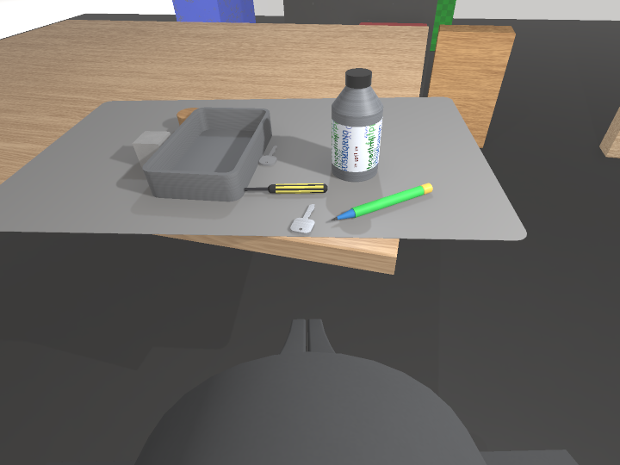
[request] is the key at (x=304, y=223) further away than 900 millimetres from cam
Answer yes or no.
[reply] no
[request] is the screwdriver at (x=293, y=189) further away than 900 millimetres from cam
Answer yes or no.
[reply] no
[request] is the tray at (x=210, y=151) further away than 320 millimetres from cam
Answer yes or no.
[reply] yes
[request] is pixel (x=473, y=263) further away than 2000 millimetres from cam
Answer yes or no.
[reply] no
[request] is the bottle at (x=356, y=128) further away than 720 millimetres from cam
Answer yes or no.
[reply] no
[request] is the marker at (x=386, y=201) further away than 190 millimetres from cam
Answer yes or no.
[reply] yes
